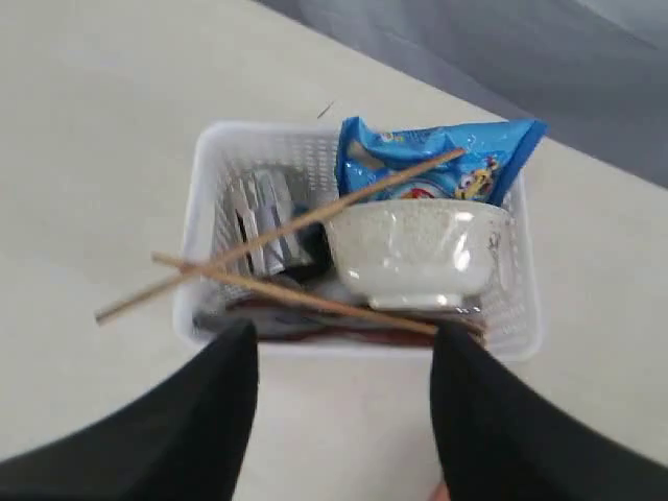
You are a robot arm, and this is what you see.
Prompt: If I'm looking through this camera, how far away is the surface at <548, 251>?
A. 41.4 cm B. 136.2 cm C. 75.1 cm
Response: A

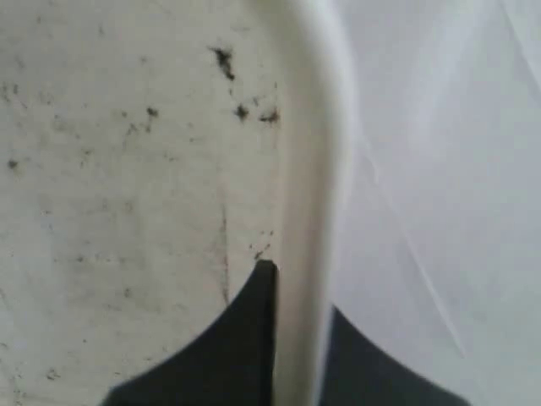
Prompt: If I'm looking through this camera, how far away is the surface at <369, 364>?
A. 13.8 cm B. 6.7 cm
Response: B

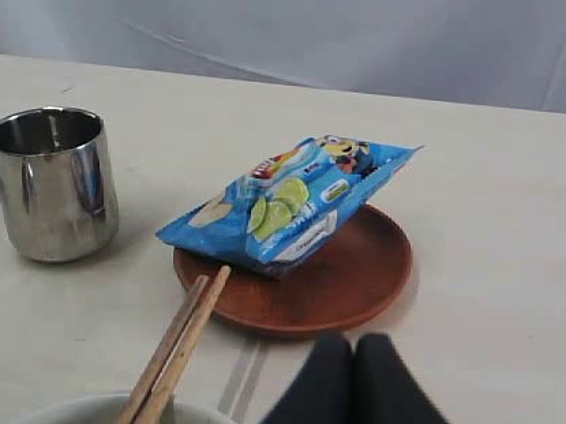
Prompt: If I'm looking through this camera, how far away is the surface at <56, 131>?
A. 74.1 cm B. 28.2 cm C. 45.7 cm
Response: C

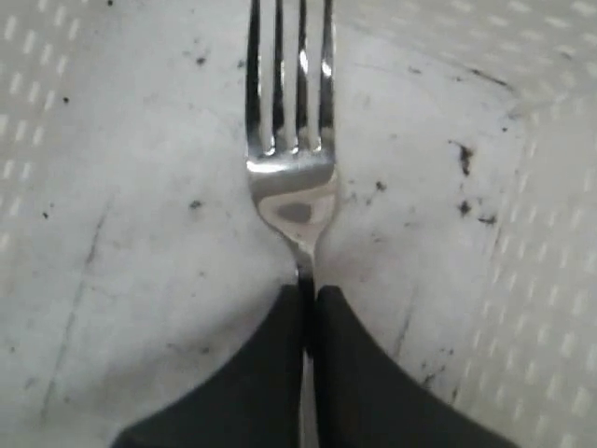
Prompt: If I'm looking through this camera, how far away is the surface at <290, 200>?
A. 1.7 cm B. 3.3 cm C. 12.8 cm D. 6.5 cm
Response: C

